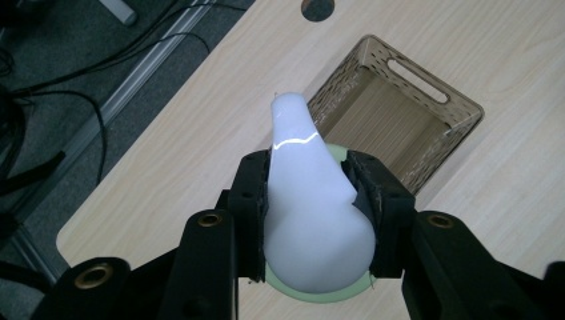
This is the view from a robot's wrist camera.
The distance between the lens and the spot at pixel (547, 216) is 1.1 ft.
Looking through the camera, the spot at pixel (127, 50) is about 4.0 ft away.
Straight-line distance, the spot at pixel (25, 56) to the spot at pixel (100, 60): 1.3 ft.
The spot at pixel (33, 30) appears at a camera distance of 4.3 ft.
The direct distance between the spot at pixel (57, 166) and the spot at pixel (547, 216) works out to 5.0 ft.
Measured from the camera, the spot at pixel (57, 166) is 4.0 ft away.
